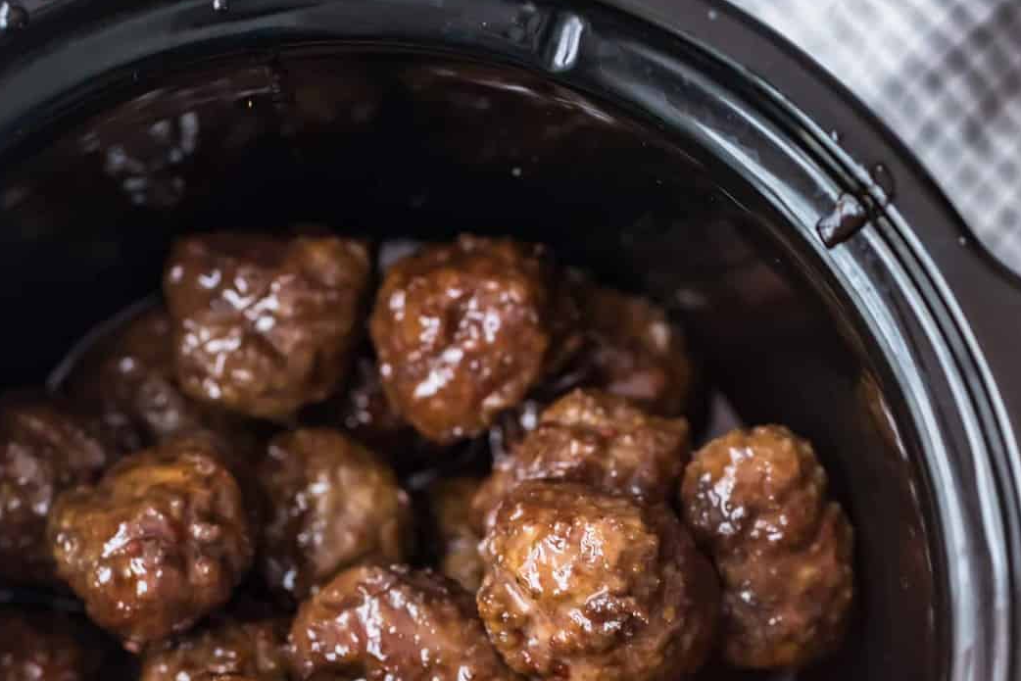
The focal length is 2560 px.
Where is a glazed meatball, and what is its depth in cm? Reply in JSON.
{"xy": [771, 547], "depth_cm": 41.2}
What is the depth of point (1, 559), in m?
0.437
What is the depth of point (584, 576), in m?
0.390
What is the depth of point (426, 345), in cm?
42.5
